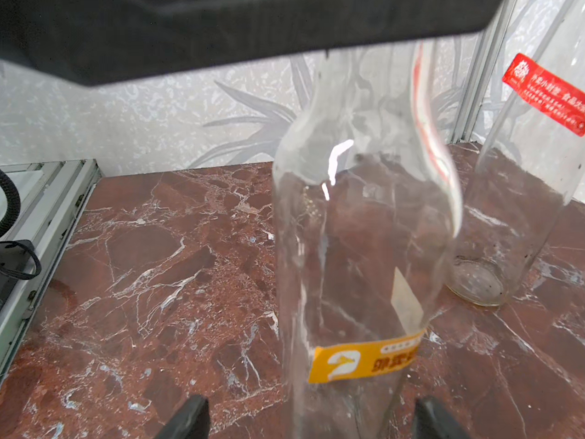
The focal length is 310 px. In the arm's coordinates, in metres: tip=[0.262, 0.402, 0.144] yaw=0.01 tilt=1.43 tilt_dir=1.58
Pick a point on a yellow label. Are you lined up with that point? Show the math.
Yellow label: pixel (345, 362)
Spot straight below the gripper: below the picture
Error right in the picture ≈ 0.011 m
Error up in the picture ≈ 0.014 m
Picture right, in the arm's axes = (cos(yaw), sin(yaw)) = (cos(0.01), sin(0.01)) = (1.000, 0.010)
Picture up, in the arm's axes = (-sin(yaw), cos(yaw)) = (-0.010, 1.000)
Move = error right × picture right + error up × picture up = 0.011 × (1.000, 0.010) + 0.014 × (-0.010, 1.000) = (0.011, 0.014) m
New position = tip + move = (0.262, 0.402) + (0.011, 0.014) = (0.273, 0.416) m
Length of the move = √(0.011² + 0.014²) = 0.018 m
Lined up (within 0.02 m)? 0.018 < 0.02, so yes
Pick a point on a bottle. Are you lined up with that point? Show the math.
Bottle: pixel (538, 145)
Spot straight below the gripper: below the picture
Error right in the picture ≈ 0.164 m
Error up in the picture ≈ 0.170 m
Picture right, in the arm's axes = (cos(yaw), sin(yaw)) = (cos(0.01), sin(0.01)) = (1.000, 0.010)
Picture up, in the arm's axes = (-sin(yaw), cos(yaw)) = (-0.010, 1.000)
Move = error right × picture right + error up × picture up = 0.164 × (1.000, 0.010) + 0.170 × (-0.010, 1.000) = (0.162, 0.172) m
New position = tip + move = (0.262, 0.402) + (0.162, 0.172) = (0.424, 0.574) m
Length of the move = √(0.162² + 0.172²) = 0.236 m
Lined up (within 0.02 m)? 0.236 ≥ 0.02, so no
